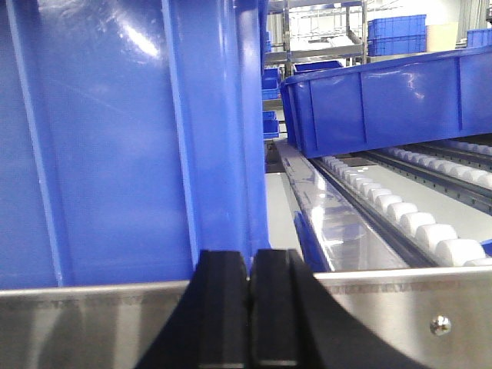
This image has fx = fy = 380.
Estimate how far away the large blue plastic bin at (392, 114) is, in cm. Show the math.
Physical size ≈ 16.0 cm
Edges: (385, 61), (396, 144)
Size in the image = √((396 - 385)² + (144 - 61)²) = 84 px
Depth = focal length · physical size / size in the image = 380 · 16.0 / 84 = 72.4 cm
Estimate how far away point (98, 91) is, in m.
0.17
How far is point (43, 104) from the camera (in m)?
0.17
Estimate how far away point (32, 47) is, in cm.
16.1
